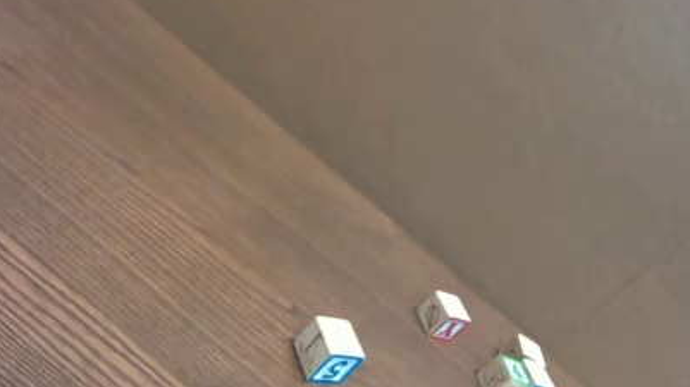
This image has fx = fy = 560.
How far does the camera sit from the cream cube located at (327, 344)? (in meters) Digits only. 0.346
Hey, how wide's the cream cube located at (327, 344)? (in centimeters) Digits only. 4.1
